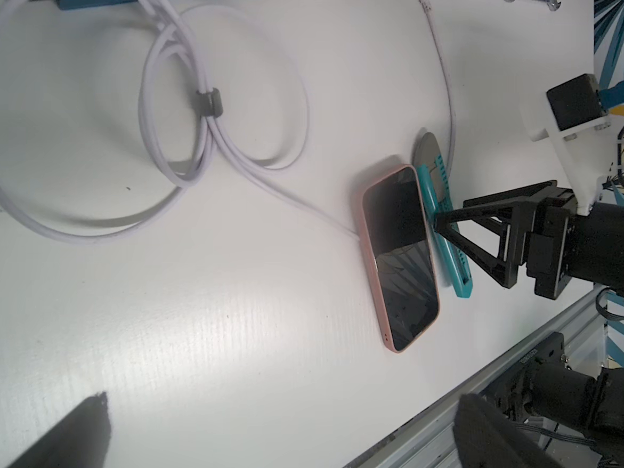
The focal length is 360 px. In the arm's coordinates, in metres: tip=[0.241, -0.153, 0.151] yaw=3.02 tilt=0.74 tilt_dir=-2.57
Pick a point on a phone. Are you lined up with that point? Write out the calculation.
Phone: at (389, 202)
Where the gripper would land if lowered vertically: (144, 295)
Offset right in the picture ≈ 0.198 m
Offset up in the picture ≈ 0.048 m
Picture right, in the arm's axes = (cos(yaw), sin(yaw)) = (cos(3.02), sin(3.02)) = (-0.993, 0.121)
Picture up, in the arm's axes = (-sin(yaw), cos(yaw)) = (-0.121, -0.993)
Move = offset right * picture right + offset up * picture up = 0.198 * (-0.993, 0.121) + 0.048 * (-0.121, -0.993) = (-0.202, -0.024) m
New position = tip + move = (0.241, -0.153) + (-0.202, -0.024) = (0.039, -0.177) m
Distance to move = sqrt((-0.202)^2 + (-0.024)^2) = 0.203 m
Lined up (within 0.02 m)? 0.203 >= 0.02, so no
